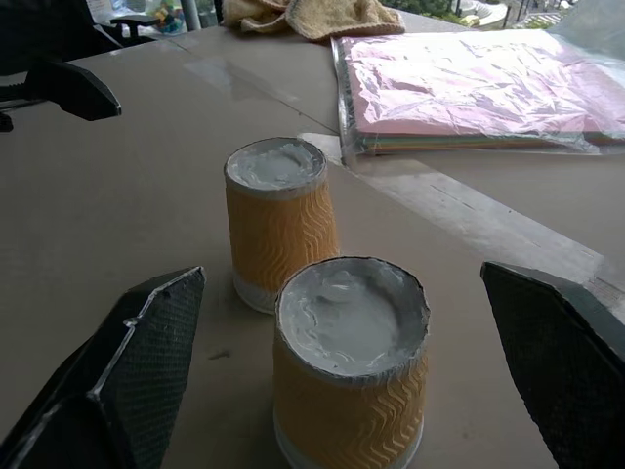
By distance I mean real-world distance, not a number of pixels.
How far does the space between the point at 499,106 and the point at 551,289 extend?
34.7cm

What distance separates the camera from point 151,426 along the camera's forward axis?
7.0 cm

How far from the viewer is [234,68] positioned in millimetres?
507

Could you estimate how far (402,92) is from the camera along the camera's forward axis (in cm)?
39.1

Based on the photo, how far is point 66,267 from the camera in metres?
0.26

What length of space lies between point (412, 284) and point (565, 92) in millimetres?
360

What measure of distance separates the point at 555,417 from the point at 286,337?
7.9cm

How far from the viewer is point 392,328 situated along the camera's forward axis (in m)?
0.13

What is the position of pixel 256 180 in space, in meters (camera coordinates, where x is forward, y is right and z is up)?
(0.197, -0.027, 0.029)

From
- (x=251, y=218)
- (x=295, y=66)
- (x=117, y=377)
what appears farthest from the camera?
(x=295, y=66)

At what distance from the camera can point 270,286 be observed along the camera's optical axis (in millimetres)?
218

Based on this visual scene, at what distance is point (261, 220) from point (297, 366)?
0.292ft

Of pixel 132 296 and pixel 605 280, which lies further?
pixel 605 280

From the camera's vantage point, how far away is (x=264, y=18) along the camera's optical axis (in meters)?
0.64

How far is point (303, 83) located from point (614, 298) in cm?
37.5

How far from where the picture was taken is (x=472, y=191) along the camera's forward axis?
306mm

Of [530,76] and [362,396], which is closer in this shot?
[362,396]

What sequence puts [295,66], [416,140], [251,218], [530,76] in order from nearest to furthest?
[251,218], [416,140], [530,76], [295,66]

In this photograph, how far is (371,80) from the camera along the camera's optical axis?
1.354 feet

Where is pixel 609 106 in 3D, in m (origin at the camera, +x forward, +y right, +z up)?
(0.355, 0.284, 0.122)

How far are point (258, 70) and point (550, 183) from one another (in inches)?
14.47

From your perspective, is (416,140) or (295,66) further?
(295,66)

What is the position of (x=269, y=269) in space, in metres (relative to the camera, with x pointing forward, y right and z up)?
(0.211, -0.022, -0.018)
